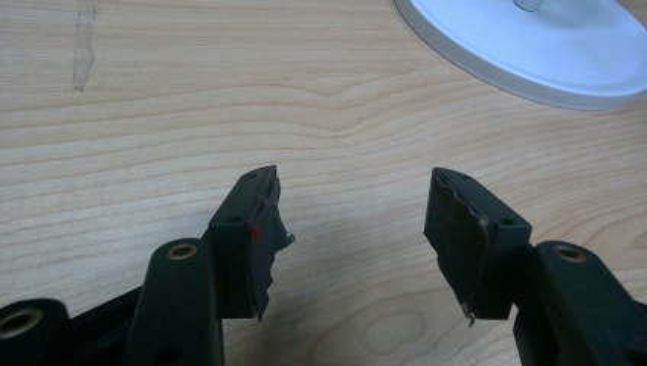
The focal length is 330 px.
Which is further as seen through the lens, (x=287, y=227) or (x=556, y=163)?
(x=556, y=163)

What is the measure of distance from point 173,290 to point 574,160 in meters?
0.213

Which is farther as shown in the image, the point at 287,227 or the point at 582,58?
the point at 582,58

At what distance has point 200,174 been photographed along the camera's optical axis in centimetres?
14.4

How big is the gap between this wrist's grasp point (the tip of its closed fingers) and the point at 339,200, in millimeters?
35

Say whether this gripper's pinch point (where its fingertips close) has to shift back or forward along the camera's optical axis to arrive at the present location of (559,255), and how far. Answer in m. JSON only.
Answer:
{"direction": "back", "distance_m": 0.047}

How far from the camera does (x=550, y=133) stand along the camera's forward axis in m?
0.195

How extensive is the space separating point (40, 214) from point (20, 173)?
0.022 metres

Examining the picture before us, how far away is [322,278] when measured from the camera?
129mm

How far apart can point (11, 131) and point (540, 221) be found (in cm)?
24.3

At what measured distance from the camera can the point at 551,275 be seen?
6.2cm

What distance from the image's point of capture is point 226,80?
0.177 m

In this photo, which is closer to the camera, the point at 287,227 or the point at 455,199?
the point at 455,199

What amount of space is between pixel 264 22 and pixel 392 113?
102mm

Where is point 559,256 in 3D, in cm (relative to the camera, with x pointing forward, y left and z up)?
(6.6, -4.7, -1.5)

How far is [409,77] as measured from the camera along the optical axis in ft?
0.662

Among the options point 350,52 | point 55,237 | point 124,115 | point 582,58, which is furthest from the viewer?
point 582,58

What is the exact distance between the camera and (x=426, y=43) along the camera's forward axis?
0.224 meters

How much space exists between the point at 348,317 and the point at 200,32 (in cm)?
17.6

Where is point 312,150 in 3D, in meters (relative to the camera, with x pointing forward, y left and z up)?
(0.161, 0.006, 0.016)

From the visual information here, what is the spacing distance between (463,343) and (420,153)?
0.089m

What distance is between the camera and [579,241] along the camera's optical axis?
0.512 ft

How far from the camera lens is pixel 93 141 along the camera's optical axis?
14.5 cm

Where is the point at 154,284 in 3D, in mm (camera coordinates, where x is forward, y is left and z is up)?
(61, 31, -19)

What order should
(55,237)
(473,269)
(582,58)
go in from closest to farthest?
(473,269)
(55,237)
(582,58)

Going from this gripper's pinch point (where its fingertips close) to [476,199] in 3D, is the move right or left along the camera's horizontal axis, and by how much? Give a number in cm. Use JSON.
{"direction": "right", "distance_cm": 2.9}

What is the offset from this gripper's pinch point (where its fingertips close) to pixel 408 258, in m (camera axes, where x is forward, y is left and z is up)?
(0.025, -0.026, -0.024)
